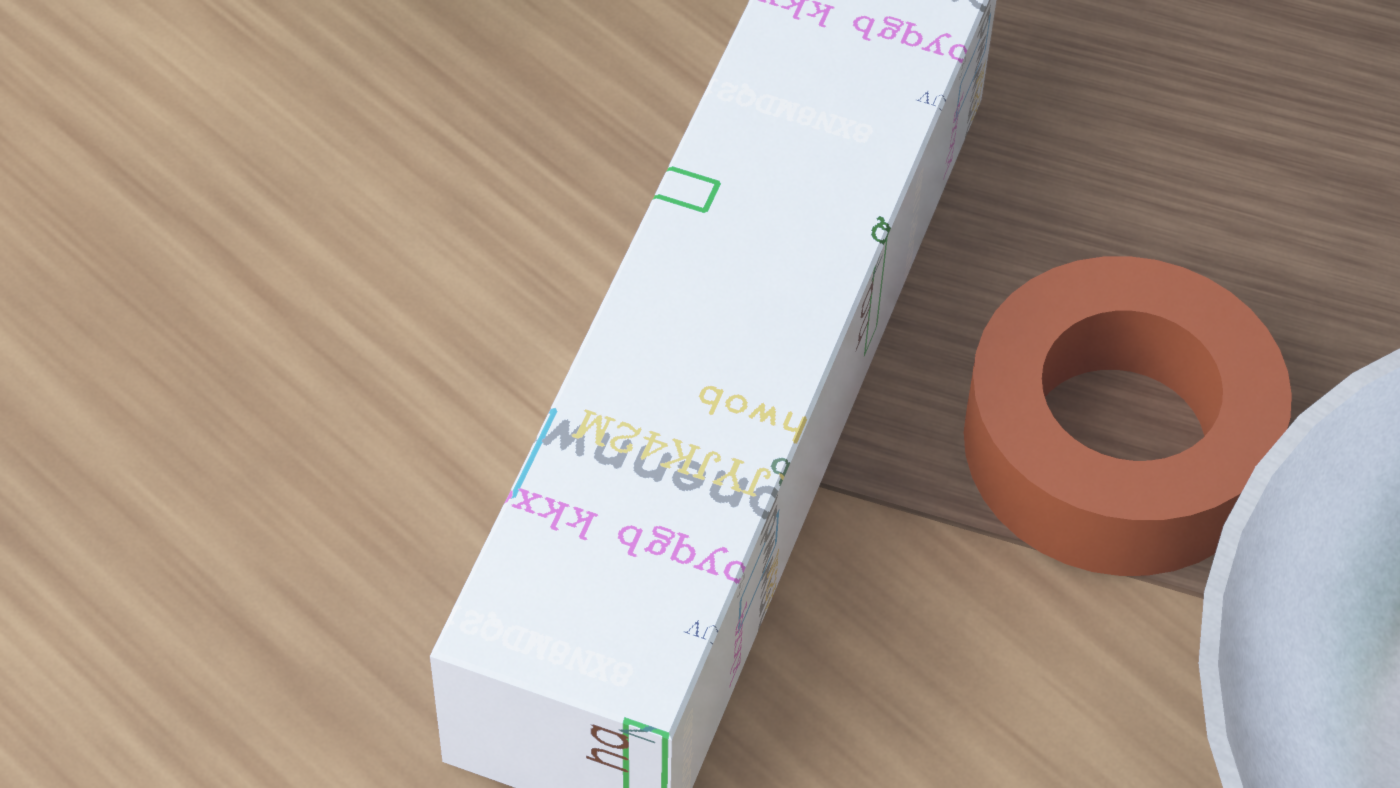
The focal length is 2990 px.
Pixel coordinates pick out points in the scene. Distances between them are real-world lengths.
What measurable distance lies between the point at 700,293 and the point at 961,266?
72 millimetres

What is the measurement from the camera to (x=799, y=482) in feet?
1.680

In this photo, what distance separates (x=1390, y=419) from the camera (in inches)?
19.88

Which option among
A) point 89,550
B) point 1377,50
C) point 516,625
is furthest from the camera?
point 1377,50

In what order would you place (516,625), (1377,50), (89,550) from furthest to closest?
(1377,50) → (89,550) → (516,625)

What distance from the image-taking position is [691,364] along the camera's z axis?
1.656ft

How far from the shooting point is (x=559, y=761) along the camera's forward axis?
1.600ft

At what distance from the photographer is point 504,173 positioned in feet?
1.895

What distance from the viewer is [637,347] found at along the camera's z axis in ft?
1.662

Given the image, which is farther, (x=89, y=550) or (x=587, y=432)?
(x=89, y=550)

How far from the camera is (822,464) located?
532mm

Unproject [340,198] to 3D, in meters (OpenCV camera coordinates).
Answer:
(-0.069, -0.037, 0.573)

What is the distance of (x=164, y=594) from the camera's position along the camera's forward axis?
20.66 inches

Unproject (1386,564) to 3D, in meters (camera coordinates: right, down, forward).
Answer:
(0.118, 0.029, 0.512)

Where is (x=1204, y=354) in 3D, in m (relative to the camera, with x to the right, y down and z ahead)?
(0.090, -0.007, 0.534)

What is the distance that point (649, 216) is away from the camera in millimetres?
522

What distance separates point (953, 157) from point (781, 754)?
0.424 feet

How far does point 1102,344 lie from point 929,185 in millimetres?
43

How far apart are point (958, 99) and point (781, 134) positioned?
0.134ft

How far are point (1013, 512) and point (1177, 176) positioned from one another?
88 millimetres

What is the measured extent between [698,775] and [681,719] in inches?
1.58

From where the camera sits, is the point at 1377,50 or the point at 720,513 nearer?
the point at 720,513

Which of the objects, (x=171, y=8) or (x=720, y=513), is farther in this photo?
(x=171, y=8)
